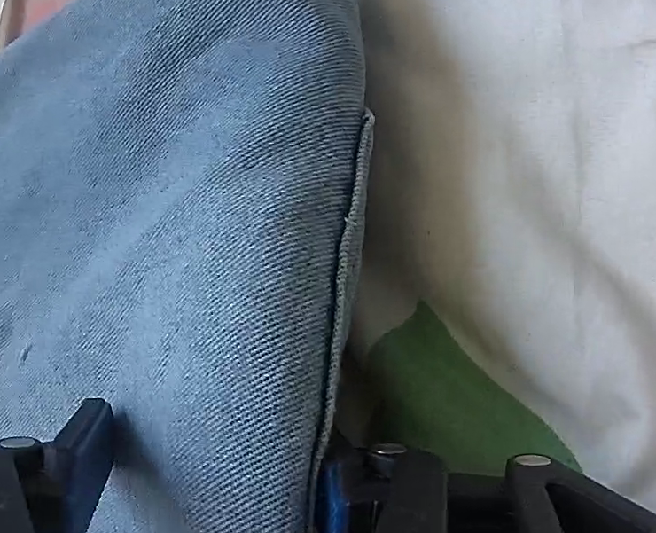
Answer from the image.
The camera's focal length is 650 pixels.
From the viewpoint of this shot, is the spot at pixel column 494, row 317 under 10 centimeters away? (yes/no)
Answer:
No.
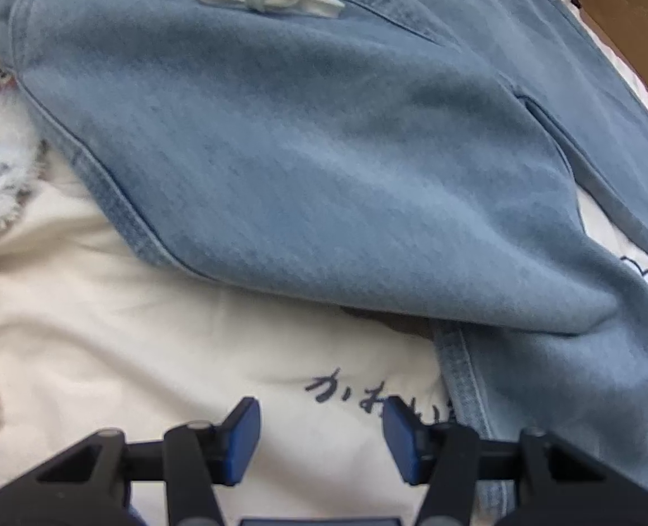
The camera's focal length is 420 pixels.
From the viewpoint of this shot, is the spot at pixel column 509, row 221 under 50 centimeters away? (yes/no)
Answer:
Yes.
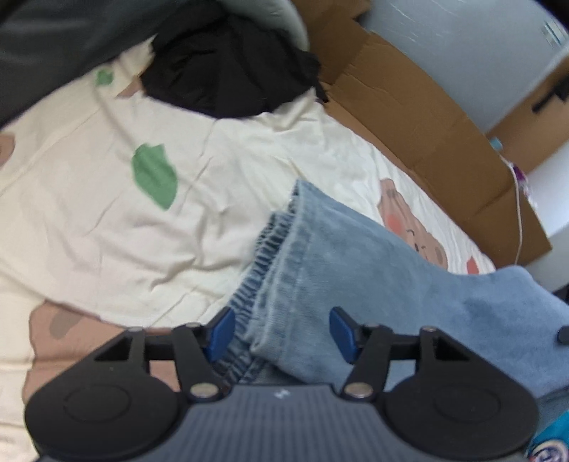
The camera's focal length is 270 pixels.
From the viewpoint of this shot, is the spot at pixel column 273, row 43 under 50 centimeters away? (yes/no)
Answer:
Yes.
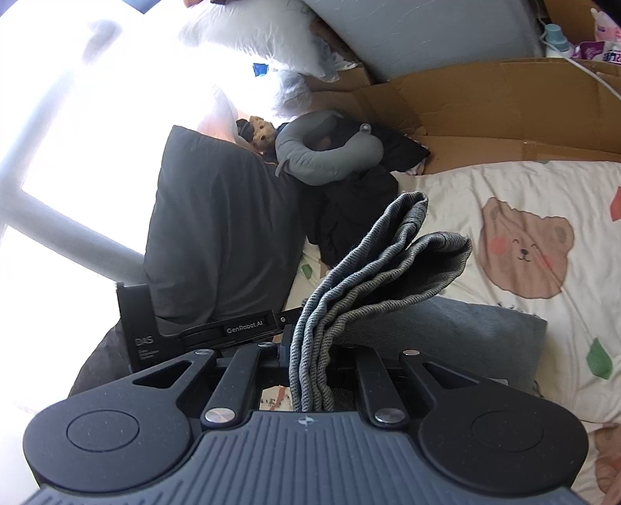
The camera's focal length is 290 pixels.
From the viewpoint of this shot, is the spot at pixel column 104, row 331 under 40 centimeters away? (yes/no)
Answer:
No.
